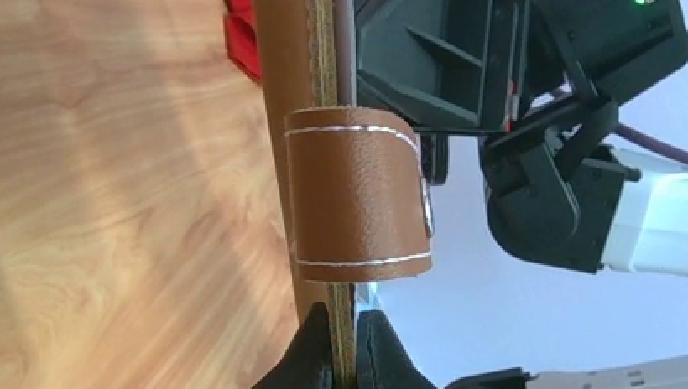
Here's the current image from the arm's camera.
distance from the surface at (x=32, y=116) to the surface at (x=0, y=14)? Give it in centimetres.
roughly 4.4 centimetres

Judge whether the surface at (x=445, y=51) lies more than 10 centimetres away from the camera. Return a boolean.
true

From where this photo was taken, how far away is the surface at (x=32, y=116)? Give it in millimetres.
roughly 307 millimetres

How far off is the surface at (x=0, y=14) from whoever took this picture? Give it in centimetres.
roughly 30.6 centimetres

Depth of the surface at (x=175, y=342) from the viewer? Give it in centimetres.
roughly 36.1 centimetres

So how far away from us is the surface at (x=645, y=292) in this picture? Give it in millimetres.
roughly 730 millimetres

